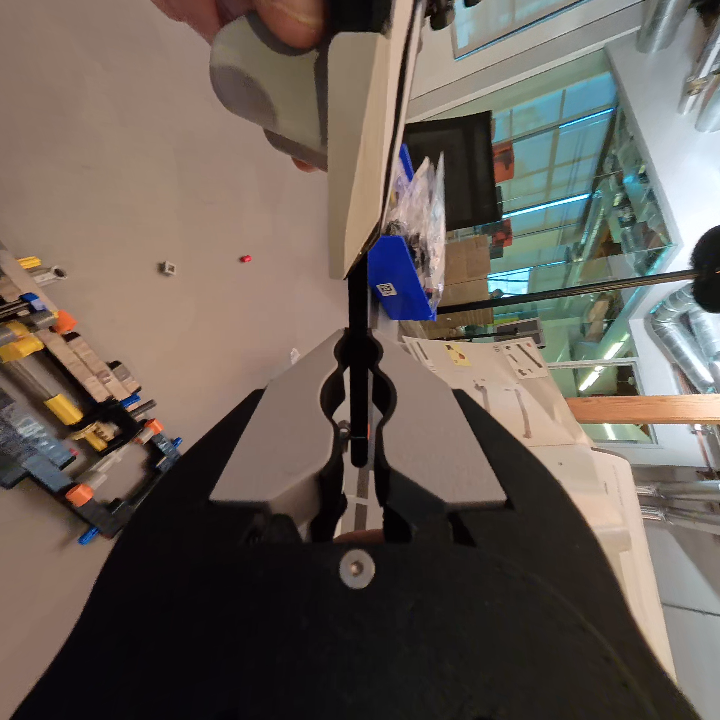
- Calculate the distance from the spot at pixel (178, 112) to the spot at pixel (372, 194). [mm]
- The spot at pixel (178, 112) and the spot at pixel (372, 194) are 251 mm apart.
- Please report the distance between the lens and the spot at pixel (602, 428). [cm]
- The spot at pixel (602, 428) appears at a camera distance of 351 cm.
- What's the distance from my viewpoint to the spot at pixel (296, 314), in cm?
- The spot at pixel (296, 314) sits 37 cm from the camera.
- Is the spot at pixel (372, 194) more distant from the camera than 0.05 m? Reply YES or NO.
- YES
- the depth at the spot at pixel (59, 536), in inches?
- From the viewpoint of this photo, the spot at pixel (59, 536) is 6 in away.
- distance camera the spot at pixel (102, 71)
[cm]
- The range from the camera to the spot at pixel (102, 71) is 19 cm.
